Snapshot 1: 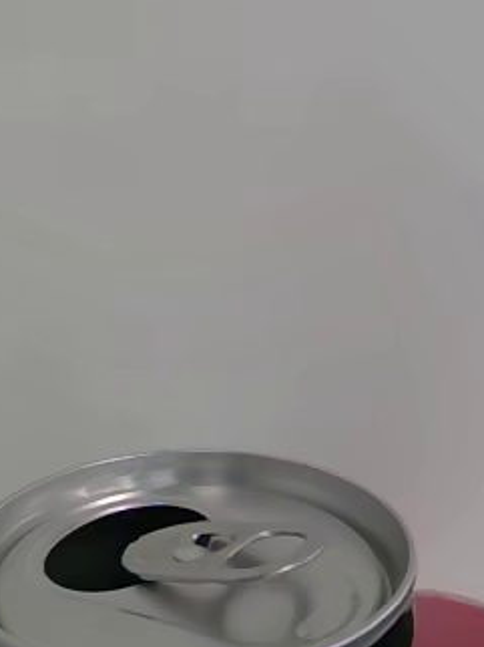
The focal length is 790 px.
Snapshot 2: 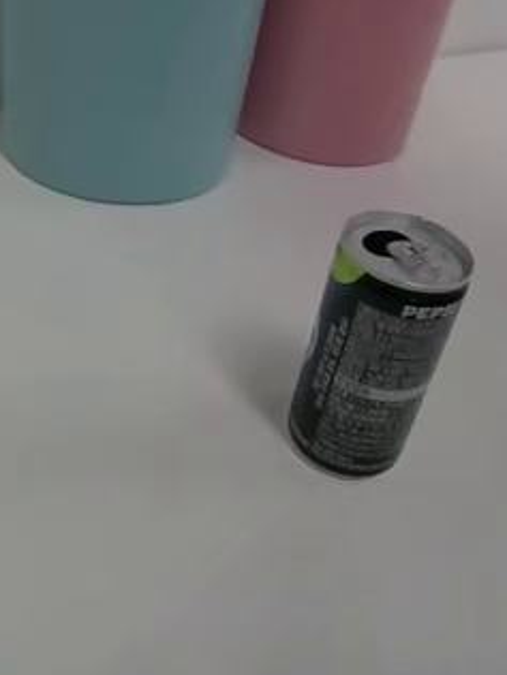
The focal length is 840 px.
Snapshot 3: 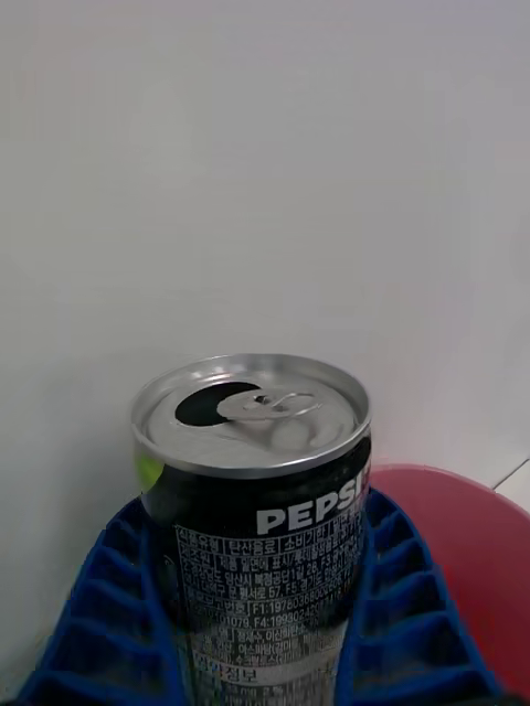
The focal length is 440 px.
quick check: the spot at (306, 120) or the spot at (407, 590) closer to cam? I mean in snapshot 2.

It looks like the spot at (407, 590) is nearer.

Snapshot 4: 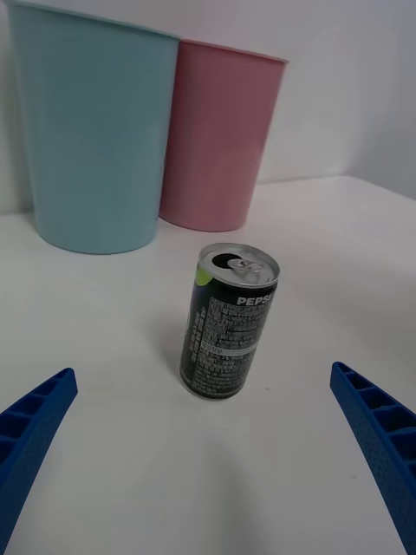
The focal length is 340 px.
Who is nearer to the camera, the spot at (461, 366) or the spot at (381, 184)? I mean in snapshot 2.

That would be the spot at (461, 366).

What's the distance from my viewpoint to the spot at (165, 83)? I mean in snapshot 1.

Its depth is about 21.7 cm.

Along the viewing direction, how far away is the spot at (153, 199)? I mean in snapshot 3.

Somewhere near 13.4 cm.

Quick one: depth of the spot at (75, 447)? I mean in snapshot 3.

Roughly 15.6 cm.

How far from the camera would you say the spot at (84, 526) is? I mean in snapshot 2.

I'd estimate 32.3 cm.

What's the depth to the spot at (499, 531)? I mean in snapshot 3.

The depth is 31.9 cm.

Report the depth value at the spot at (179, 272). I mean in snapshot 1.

I'd say 24.0 cm.

